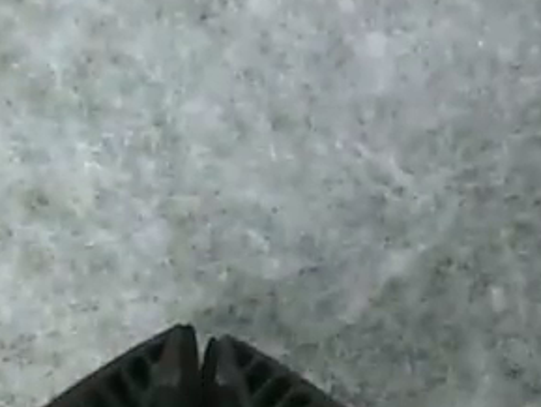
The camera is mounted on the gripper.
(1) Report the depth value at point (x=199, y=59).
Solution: 0.161 metres
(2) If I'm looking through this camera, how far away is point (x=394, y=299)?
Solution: 0.158 metres
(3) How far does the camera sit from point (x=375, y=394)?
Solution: 0.157 metres
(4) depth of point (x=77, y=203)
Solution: 0.158 metres
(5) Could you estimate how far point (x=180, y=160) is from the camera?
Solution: 0.159 metres
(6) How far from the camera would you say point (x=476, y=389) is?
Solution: 0.157 metres
